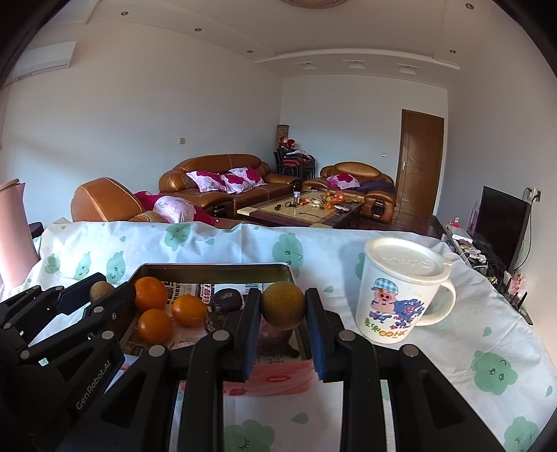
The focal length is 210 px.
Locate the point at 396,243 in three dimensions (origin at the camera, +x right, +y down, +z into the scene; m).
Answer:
(0.137, 0.005, 0.228)

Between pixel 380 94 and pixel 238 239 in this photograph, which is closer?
pixel 238 239

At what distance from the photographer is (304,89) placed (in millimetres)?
3785

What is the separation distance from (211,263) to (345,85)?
4.67 meters

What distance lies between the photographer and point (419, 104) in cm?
287.0

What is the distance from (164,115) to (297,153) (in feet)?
8.51

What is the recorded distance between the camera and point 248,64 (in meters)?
2.95

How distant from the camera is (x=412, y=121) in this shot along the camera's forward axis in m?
3.08

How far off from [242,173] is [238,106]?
4.526ft

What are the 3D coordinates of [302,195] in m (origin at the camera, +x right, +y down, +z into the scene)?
(0.225, -0.456, 2.201)

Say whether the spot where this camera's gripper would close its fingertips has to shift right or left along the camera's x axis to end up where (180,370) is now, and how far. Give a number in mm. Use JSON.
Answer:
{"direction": "left", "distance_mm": 38}

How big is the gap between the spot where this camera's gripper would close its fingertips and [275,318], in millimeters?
24

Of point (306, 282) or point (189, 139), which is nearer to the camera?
point (306, 282)

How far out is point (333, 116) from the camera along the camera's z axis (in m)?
3.75

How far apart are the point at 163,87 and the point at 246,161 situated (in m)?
1.85

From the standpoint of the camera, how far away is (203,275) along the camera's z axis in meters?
0.26

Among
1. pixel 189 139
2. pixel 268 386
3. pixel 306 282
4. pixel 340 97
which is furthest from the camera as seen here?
pixel 340 97

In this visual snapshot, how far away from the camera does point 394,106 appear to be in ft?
10.30

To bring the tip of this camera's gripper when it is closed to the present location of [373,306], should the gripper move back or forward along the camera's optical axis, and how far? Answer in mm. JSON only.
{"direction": "forward", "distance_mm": 63}

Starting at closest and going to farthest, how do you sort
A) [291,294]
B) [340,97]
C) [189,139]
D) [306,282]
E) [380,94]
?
[291,294], [306,282], [189,139], [380,94], [340,97]

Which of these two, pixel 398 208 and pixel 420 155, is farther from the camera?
pixel 398 208

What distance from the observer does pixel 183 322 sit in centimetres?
20.0

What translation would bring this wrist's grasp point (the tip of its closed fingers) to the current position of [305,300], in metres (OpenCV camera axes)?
(0.012, -0.004, -0.019)

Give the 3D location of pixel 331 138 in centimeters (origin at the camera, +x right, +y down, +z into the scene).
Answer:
(103.2, -206.3, 392.5)

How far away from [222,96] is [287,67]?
1651 millimetres

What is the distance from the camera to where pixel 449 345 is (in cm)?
16.8

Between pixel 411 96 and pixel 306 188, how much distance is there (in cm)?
294.3
